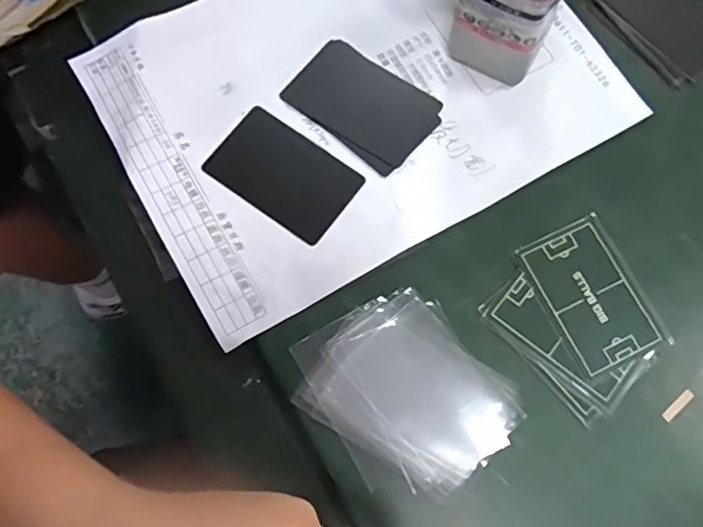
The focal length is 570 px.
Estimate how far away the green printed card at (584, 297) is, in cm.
32.6
